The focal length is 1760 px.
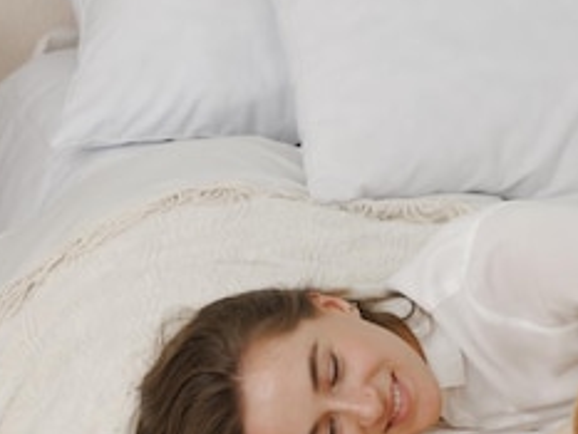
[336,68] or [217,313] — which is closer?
[217,313]

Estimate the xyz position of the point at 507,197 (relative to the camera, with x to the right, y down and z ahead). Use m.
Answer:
(0.29, -0.03, 2.36)

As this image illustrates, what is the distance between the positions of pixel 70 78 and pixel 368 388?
3.52ft

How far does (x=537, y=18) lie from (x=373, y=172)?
324mm

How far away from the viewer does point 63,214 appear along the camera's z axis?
221 cm

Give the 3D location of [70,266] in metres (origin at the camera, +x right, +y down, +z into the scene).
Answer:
(-0.26, 0.06, 2.06)

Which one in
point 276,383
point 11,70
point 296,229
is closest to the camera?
point 276,383

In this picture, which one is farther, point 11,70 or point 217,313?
point 11,70

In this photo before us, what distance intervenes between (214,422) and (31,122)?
1.01 metres

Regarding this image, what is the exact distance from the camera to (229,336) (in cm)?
168

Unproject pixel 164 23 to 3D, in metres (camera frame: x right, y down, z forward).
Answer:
(-0.17, -0.26, 2.37)

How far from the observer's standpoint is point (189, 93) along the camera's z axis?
2.35 m

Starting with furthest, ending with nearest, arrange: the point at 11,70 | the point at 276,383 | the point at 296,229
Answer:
the point at 11,70 > the point at 296,229 > the point at 276,383

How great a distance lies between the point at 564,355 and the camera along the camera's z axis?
1773mm

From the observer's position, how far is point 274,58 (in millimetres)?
2412

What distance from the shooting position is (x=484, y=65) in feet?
7.60

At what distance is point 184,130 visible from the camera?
7.79 feet

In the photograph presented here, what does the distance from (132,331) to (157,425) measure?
22 centimetres

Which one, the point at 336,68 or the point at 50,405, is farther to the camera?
the point at 336,68

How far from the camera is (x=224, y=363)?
5.46 ft

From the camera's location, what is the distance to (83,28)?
2.48m

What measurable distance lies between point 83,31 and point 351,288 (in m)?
0.75

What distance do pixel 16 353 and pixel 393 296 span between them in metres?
0.46
